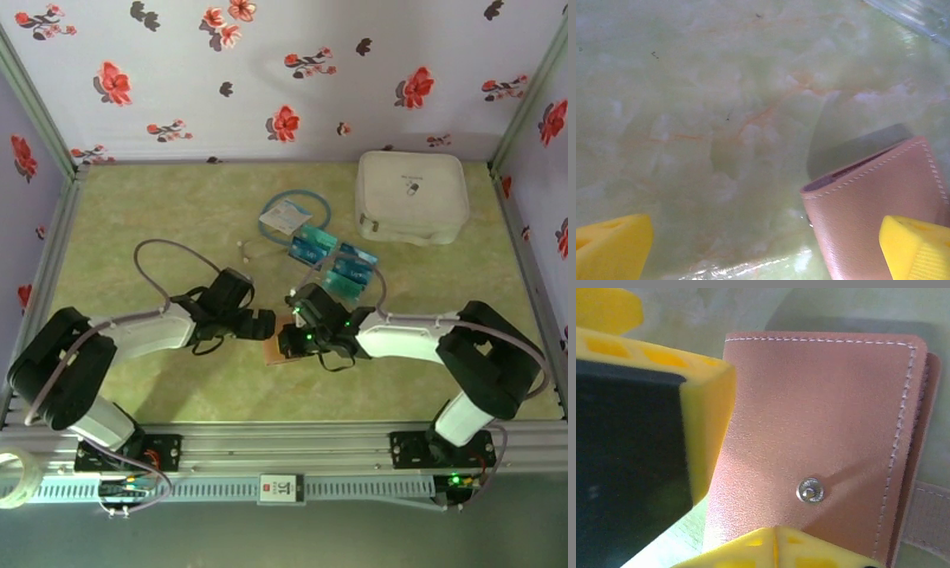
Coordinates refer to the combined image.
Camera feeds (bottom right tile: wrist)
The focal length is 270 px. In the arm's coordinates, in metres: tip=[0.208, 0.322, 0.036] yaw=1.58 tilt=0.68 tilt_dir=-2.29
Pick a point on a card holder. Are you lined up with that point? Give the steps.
Card holder: pixel (823, 418)
Going straight down, the gripper lands at: (802, 520)
Error right in the picture ≈ 0.016 m
Error up in the picture ≈ 0.041 m
Picture right, in the arm's axes = (cos(yaw), sin(yaw)) = (cos(1.58), sin(1.58)) = (-0.009, 1.000)
Picture up, in the arm's axes = (-sin(yaw), cos(yaw)) = (-1.000, -0.009)
Move = error right * picture right + error up * picture up = 0.016 * (-0.009, 1.000) + 0.041 * (-1.000, -0.009) = (-0.041, 0.016) m
New position = tip + move = (0.208, 0.322) + (-0.041, 0.016) = (0.167, 0.338) m
Length of the move = sqrt((-0.041)^2 + 0.016^2) = 0.044 m
Lined up (within 0.02 m)? 0.044 >= 0.02, so no
